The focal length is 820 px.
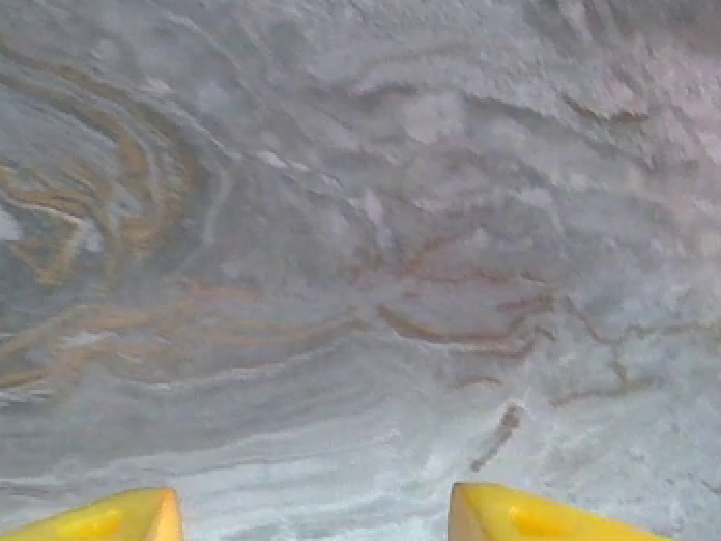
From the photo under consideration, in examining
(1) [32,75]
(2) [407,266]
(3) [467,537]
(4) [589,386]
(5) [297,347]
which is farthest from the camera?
(4) [589,386]

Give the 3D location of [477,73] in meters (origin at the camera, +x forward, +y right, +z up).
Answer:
(0.251, 0.036, 0.061)

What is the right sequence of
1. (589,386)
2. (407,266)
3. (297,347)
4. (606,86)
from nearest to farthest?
(297,347)
(407,266)
(589,386)
(606,86)

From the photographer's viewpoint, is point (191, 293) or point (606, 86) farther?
point (606, 86)

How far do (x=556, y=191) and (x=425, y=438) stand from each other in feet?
0.300

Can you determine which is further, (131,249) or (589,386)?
(589,386)

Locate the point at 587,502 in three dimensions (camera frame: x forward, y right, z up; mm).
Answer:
(241, 64, -66)

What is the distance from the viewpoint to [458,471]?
0.724ft

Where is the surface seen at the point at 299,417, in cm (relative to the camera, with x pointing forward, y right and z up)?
(20.0, -1.5, -3.6)

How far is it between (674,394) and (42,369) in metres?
0.194

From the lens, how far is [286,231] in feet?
0.680

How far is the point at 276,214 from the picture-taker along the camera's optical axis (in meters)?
0.207

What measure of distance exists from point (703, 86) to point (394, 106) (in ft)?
0.465

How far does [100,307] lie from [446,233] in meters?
0.101

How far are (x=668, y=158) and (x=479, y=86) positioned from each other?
0.083 metres

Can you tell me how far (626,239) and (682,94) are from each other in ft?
0.228

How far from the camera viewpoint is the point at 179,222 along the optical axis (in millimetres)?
193

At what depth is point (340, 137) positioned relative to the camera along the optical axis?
22.1cm

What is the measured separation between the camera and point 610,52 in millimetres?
285

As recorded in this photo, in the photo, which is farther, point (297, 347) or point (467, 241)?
point (467, 241)

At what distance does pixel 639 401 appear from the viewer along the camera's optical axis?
0.260 m

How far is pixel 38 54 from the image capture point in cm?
18.2

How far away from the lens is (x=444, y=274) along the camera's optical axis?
0.230 metres
